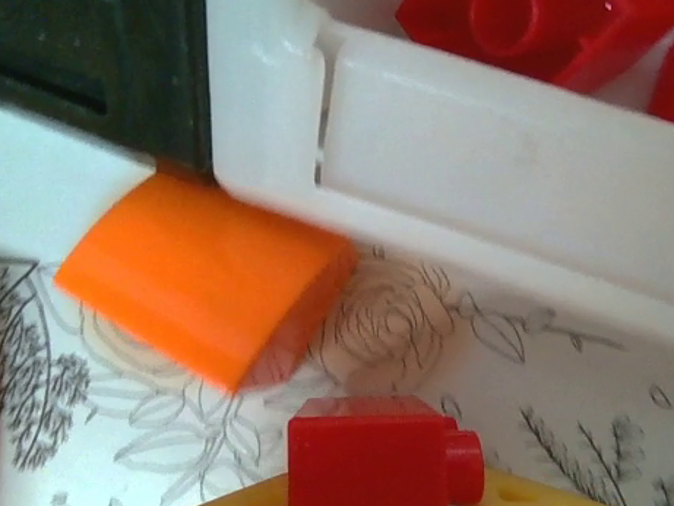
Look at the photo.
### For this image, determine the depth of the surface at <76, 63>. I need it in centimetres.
It's roughly 8.3 cm from the lens.

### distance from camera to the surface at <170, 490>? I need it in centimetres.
10.8 cm from the camera.

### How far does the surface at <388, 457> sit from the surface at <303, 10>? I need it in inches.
It's about 2.1 in.

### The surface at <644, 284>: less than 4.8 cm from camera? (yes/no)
no

